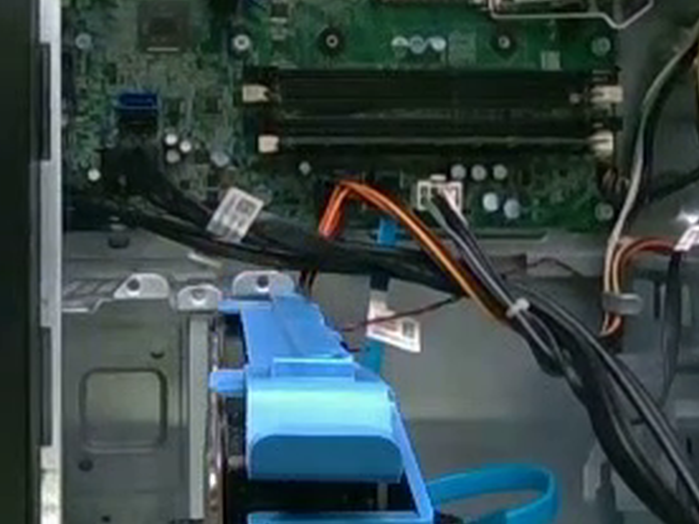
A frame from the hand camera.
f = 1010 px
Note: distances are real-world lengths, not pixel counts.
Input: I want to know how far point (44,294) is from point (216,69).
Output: 18.0 centimeters
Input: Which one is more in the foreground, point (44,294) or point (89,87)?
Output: point (44,294)
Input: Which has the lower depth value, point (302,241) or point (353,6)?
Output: point (302,241)
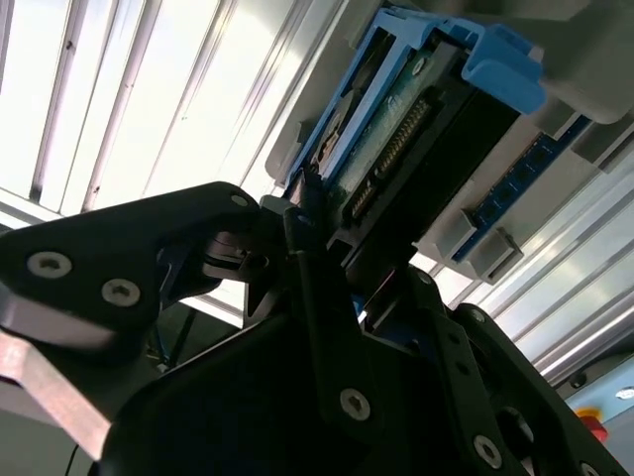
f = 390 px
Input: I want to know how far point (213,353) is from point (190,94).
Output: 24.3 centimeters
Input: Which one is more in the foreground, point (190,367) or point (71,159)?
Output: point (190,367)
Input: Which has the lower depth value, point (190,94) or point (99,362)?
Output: point (99,362)
